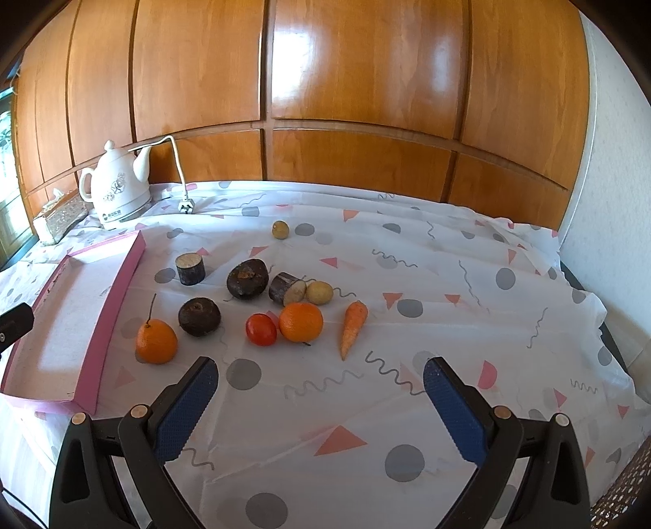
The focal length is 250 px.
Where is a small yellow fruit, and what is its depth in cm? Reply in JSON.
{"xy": [320, 292], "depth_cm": 25.9}
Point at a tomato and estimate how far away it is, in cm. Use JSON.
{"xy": [261, 327], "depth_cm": 20.9}
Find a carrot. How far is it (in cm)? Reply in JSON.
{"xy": [356, 316], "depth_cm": 23.6}
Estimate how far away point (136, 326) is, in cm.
21.5
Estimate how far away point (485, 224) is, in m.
0.438
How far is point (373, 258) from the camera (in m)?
0.342
